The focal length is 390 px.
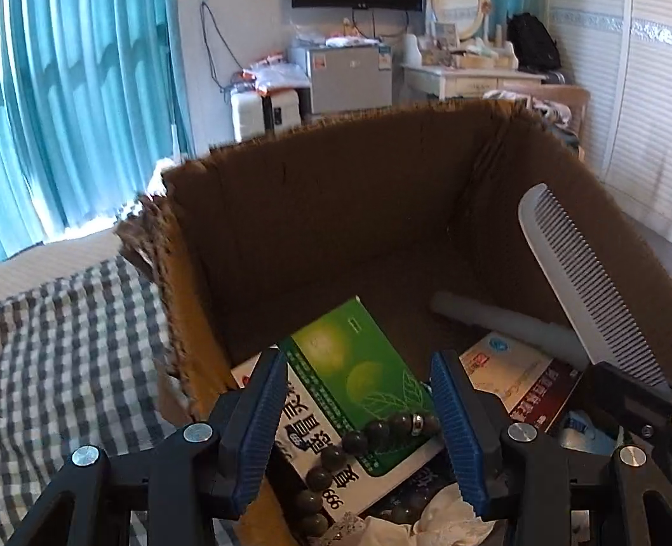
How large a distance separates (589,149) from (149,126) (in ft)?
8.664

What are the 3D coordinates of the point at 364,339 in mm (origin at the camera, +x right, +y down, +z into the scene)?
(14, 33, 190)

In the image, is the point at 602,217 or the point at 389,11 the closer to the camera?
the point at 602,217

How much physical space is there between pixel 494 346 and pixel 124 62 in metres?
2.062

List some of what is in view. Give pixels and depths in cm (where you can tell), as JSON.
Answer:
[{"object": "pale roll", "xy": [505, 323], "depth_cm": 24.6}, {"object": "checked blanket", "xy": [22, 383]}, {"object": "green packet", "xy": [352, 364], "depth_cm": 18.4}]

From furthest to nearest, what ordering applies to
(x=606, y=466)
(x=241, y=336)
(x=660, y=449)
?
(x=241, y=336)
(x=660, y=449)
(x=606, y=466)

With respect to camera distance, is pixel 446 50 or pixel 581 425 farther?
pixel 446 50

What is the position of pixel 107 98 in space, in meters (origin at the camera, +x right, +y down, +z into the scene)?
(-1.184, -0.873, 1.612)

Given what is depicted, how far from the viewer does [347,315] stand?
195mm

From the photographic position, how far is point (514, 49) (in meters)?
1.971

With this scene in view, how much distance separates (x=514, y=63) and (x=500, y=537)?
244.0 centimetres

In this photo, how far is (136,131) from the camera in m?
1.765

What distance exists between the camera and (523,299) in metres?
0.271

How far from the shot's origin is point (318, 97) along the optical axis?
61.69 inches

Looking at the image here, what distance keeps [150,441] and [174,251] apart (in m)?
0.158

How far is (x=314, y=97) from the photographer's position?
1.562 metres

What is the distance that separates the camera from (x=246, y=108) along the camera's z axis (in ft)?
4.855

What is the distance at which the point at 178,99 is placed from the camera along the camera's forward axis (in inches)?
67.61
